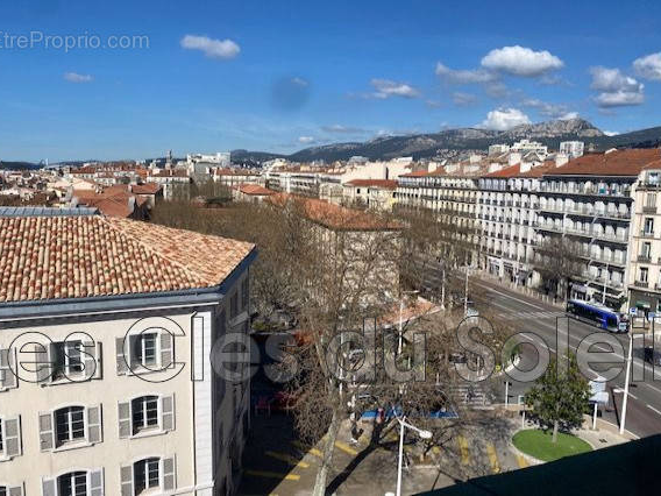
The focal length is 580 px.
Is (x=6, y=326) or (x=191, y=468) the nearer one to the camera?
(x=6, y=326)

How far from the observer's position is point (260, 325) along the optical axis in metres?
46.5

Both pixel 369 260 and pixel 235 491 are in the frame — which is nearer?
pixel 235 491

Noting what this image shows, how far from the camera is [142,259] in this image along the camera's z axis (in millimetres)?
19097

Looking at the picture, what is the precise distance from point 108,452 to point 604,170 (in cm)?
5563

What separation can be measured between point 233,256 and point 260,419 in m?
12.0

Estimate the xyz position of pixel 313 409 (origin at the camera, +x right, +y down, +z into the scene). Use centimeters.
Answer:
(-74, 700, 2516)

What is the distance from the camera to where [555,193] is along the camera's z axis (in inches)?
2587

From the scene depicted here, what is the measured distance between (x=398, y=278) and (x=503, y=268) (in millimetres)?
40485

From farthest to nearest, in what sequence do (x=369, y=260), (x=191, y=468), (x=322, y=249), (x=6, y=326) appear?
(x=322, y=249) > (x=369, y=260) > (x=191, y=468) > (x=6, y=326)

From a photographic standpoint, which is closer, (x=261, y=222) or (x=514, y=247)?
(x=261, y=222)

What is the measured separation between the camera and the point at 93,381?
56.1 ft

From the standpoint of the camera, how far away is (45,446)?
16.7m

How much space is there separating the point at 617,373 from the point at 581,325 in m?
12.7

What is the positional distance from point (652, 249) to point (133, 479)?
49896 millimetres

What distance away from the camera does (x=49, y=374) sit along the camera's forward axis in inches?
651

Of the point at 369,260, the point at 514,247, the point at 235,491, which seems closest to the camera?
the point at 235,491

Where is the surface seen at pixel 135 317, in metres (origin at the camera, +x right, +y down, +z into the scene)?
(-5.94, 2.11, 17.56)

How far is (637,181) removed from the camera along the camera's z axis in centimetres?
5396

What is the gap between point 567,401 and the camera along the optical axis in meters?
26.3

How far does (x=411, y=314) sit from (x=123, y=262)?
1723cm

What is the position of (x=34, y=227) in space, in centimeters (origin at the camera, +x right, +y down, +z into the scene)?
(-1005, -69, 1947)

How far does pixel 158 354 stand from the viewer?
18.0m
